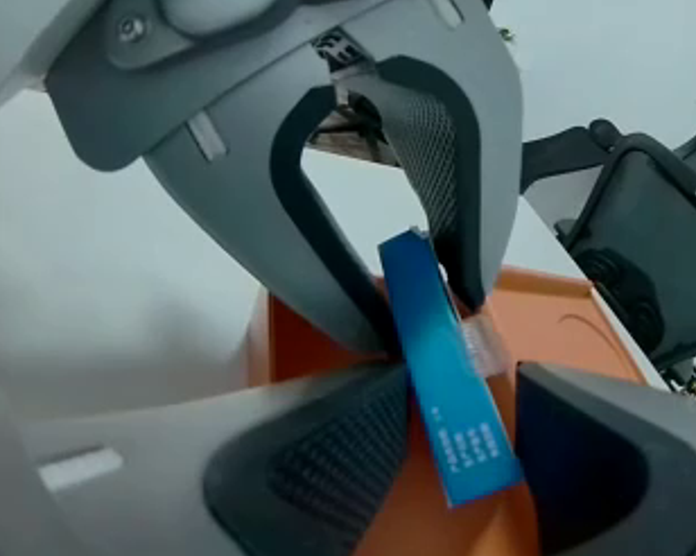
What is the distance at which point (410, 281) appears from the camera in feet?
0.376

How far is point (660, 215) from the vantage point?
53.9 cm

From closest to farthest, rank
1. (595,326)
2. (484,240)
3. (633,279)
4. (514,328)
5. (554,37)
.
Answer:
(484,240) → (514,328) → (595,326) → (633,279) → (554,37)

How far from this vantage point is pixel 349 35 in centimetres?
8.1

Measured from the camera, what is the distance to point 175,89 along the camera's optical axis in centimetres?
8.2

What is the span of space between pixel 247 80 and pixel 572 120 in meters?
2.178

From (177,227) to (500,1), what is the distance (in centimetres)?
294.5

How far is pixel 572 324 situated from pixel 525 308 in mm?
51

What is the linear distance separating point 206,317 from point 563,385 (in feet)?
0.627

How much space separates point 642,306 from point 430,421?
34.29 inches

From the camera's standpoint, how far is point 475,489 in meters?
0.082

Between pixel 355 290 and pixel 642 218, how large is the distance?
2.712 ft

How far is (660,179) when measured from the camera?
20.06 inches

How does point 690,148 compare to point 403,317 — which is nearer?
point 403,317

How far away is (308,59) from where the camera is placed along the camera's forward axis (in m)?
0.085

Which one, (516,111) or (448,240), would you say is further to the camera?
(448,240)

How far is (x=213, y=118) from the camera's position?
0.088m

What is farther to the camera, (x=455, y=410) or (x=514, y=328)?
(x=514, y=328)

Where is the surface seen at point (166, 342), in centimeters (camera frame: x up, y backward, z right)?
(-3.7, -19.1, -9.9)

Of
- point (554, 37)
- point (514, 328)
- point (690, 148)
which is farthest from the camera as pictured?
point (554, 37)

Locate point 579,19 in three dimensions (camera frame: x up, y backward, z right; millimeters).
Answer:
(1639, -1410, 1390)

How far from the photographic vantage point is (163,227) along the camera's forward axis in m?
0.228

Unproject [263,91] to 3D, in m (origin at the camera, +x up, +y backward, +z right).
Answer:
(0.049, -0.087, -0.026)
